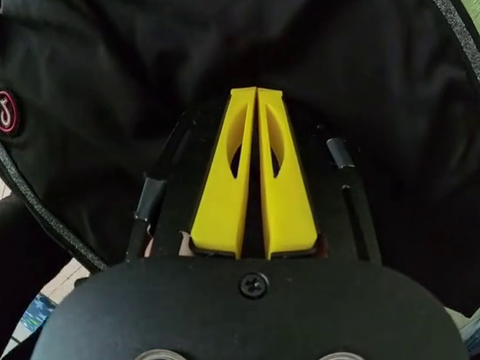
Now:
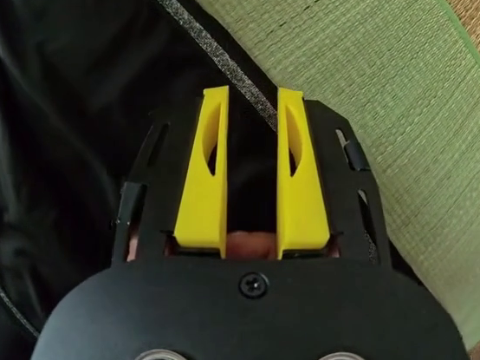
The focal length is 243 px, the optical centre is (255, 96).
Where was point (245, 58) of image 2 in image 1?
out of view
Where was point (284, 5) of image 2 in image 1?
out of view
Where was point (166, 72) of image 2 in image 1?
out of view
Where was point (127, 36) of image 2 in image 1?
out of view
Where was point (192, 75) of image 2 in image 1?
out of view
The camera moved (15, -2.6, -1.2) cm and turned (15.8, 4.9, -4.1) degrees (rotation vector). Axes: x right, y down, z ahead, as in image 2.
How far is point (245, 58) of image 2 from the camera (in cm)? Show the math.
Same point in image 1: out of view, so can't triangulate
Estimated depth ≈ 20.7 cm
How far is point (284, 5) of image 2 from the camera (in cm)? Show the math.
Same point in image 1: out of view, so can't triangulate
Estimated depth ≈ 22.3 cm
